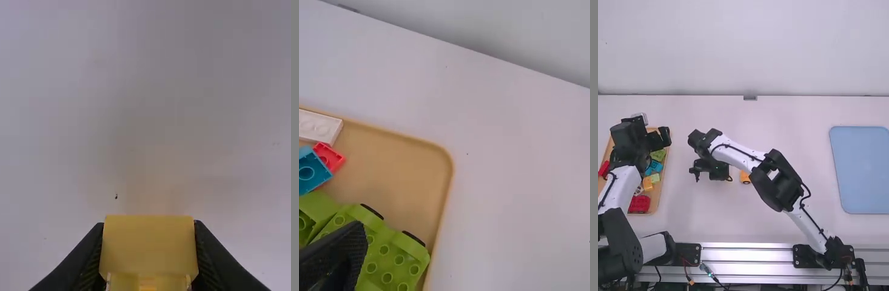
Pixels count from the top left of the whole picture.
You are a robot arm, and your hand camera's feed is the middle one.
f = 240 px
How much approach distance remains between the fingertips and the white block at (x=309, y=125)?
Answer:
approx. 16.9 cm
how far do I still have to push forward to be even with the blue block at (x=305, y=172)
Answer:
approx. 11.2 cm
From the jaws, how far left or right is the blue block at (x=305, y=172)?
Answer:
left by 15.9 cm
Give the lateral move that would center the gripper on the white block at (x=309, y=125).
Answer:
left by 18.5 cm
